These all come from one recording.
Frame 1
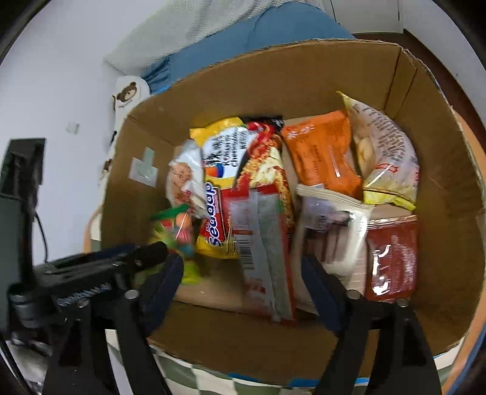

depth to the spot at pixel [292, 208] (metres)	0.183
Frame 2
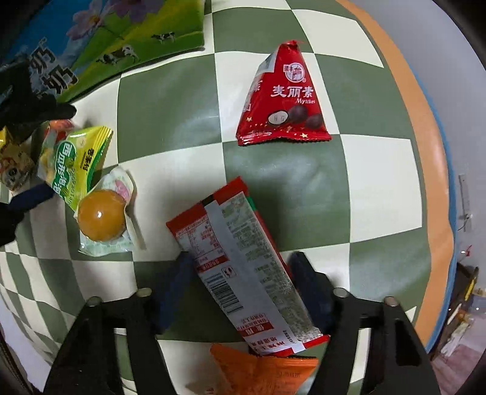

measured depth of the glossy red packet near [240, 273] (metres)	0.113
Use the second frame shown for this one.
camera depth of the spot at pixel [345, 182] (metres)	0.118
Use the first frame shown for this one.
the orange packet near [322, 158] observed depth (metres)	0.168
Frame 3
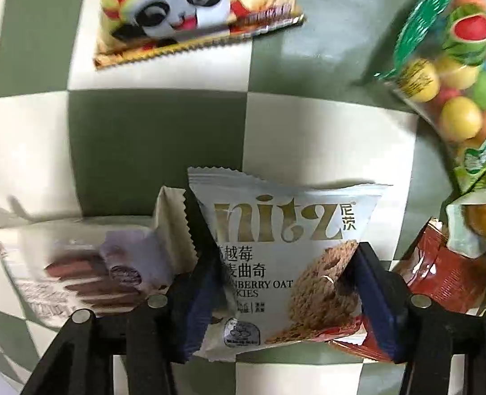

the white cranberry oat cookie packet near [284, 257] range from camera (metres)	0.101
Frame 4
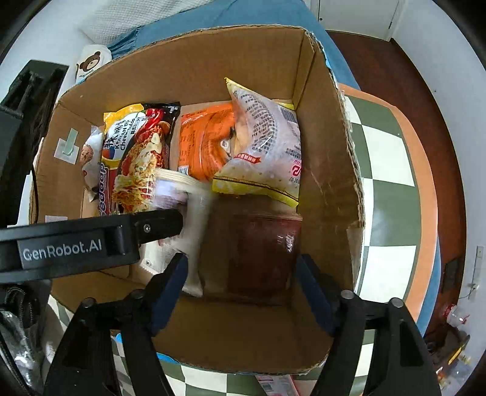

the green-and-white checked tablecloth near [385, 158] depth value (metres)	0.179
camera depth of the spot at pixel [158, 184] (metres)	0.170
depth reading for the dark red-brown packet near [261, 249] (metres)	0.179
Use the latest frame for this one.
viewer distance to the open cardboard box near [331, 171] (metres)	0.113
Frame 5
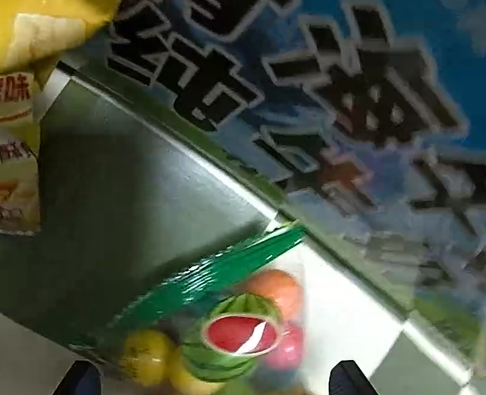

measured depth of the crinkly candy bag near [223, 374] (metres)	0.103
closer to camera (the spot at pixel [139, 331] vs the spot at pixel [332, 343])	spot at pixel [139, 331]
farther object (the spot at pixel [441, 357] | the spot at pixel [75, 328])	spot at pixel [441, 357]
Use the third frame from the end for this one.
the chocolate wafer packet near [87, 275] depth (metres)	0.114
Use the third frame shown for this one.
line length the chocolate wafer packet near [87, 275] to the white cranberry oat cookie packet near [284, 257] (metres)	0.093
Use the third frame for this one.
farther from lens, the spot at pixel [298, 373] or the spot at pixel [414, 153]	spot at pixel [298, 373]
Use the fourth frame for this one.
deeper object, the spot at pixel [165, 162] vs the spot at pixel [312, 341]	spot at pixel [165, 162]
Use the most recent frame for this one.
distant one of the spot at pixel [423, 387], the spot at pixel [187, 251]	spot at pixel [423, 387]
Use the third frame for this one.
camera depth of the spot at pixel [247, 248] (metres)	0.101
